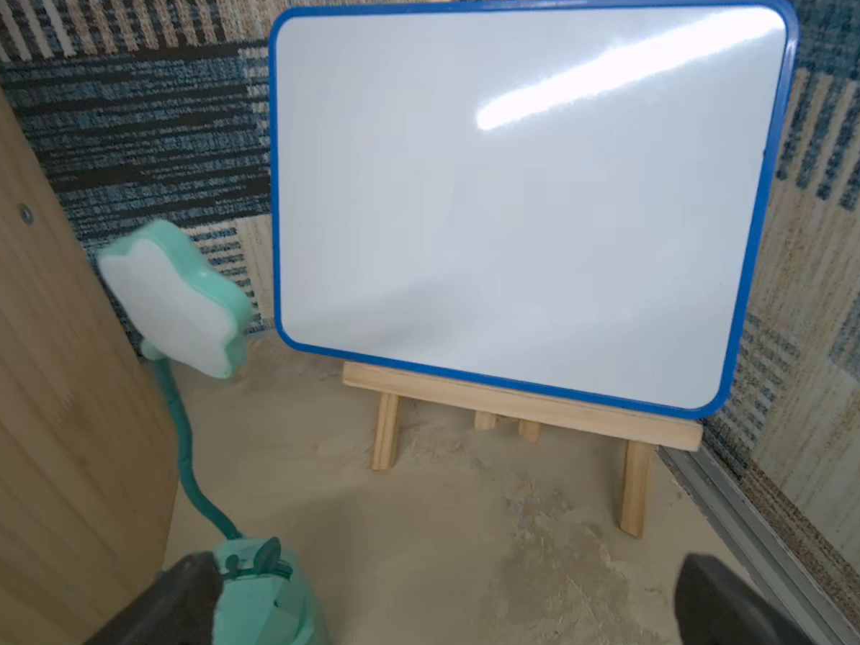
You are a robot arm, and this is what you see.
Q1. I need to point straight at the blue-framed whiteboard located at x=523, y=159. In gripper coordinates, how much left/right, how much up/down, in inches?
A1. Right 1.7 inches and up 1.4 inches.

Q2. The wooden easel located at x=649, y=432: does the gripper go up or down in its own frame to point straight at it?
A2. Down.

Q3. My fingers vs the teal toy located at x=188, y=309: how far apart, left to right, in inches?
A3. Left 2.8 inches.

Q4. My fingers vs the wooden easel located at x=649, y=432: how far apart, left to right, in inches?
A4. Right 4.7 inches.

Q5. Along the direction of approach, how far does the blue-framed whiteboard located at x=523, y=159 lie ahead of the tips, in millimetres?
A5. 227 millimetres.

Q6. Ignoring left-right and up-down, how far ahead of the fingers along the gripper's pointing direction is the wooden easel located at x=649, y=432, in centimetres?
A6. 16.8 centimetres.

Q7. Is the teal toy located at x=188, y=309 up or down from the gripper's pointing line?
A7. Up.

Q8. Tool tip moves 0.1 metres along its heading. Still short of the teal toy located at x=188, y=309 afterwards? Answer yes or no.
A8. No.

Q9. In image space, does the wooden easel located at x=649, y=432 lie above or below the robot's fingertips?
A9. Above.

